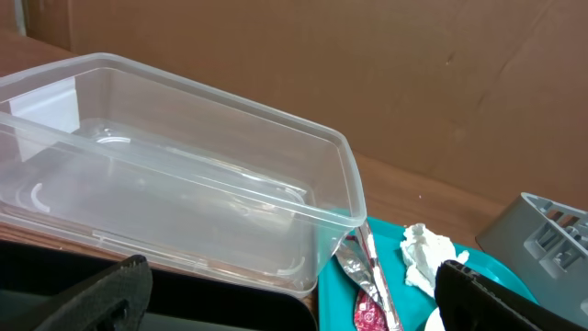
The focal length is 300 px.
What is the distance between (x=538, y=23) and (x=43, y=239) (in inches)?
28.90

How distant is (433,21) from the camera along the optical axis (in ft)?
1.666

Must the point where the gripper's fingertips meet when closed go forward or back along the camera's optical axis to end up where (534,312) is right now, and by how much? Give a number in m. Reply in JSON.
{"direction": "back", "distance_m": 0.033}

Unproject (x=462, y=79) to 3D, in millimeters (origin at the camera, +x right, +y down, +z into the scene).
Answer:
(312, -161, 551)

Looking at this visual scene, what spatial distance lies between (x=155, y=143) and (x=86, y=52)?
34.4cm

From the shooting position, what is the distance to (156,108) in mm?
381

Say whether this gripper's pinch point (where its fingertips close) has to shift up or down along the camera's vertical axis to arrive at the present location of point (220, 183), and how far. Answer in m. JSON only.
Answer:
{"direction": "up", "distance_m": 0.021}

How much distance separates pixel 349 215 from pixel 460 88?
435 mm

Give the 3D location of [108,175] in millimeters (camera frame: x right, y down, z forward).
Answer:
(-150, 7, 240)

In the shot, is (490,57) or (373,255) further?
(490,57)

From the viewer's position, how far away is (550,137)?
594 mm

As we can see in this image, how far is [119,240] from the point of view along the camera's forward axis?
0.857 ft

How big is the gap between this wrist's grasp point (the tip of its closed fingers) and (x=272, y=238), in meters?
0.167

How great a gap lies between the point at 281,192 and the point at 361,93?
284mm

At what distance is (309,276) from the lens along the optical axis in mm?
288

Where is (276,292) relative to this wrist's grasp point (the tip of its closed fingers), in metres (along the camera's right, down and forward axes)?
(-0.013, 0.064, 0.134)

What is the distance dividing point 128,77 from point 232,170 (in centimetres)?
17.2

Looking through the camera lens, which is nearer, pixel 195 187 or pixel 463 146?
pixel 195 187

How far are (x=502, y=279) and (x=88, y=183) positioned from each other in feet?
1.688

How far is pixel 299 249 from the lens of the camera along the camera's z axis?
0.872 feet

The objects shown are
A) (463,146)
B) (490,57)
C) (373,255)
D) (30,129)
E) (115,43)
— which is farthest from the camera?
(463,146)

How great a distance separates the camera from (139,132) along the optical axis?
39.7cm

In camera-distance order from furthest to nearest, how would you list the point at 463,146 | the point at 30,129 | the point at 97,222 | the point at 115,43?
the point at 463,146
the point at 115,43
the point at 97,222
the point at 30,129

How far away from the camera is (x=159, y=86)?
0.367 metres

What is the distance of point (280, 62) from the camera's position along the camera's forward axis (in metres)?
0.560

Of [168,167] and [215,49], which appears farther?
[215,49]

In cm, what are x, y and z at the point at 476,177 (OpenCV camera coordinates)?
(40.0, 2.6, 65.2)
